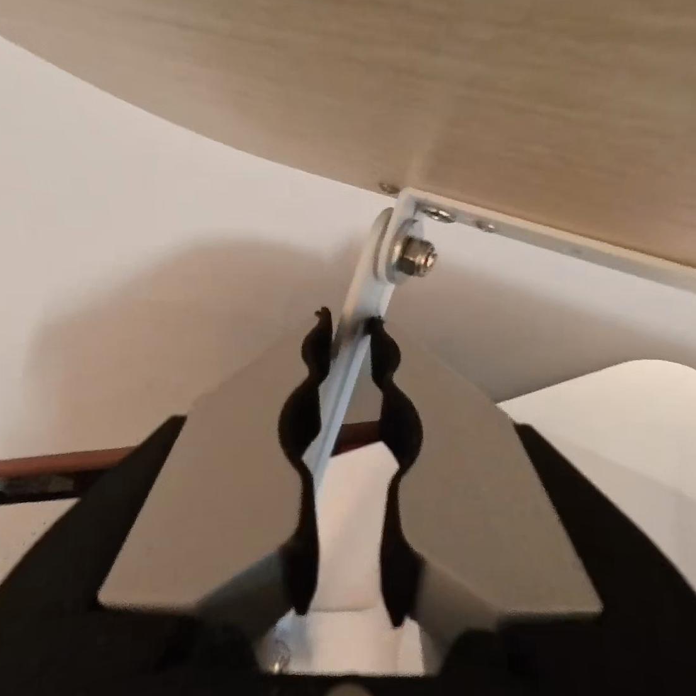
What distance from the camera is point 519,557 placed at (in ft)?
0.224

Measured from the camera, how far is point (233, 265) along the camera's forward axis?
0.261 meters

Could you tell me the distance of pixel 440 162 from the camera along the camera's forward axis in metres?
0.121

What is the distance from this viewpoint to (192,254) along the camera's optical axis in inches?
10.61

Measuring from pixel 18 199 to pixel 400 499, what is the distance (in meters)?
0.335

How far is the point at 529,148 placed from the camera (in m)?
0.101

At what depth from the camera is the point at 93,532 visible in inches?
2.85

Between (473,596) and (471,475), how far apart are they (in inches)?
0.85

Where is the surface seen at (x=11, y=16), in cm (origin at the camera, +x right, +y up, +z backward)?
(-7.0, 6.9, -11.0)

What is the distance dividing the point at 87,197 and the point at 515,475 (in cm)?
30.6

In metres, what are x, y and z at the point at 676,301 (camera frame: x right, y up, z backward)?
(0.137, 0.018, -0.210)

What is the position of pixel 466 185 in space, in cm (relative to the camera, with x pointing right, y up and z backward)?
(3.0, 4.0, -12.8)

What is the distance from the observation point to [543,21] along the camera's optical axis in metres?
0.067

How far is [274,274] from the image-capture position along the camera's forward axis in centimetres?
25.4

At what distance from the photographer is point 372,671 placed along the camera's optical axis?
0.171m
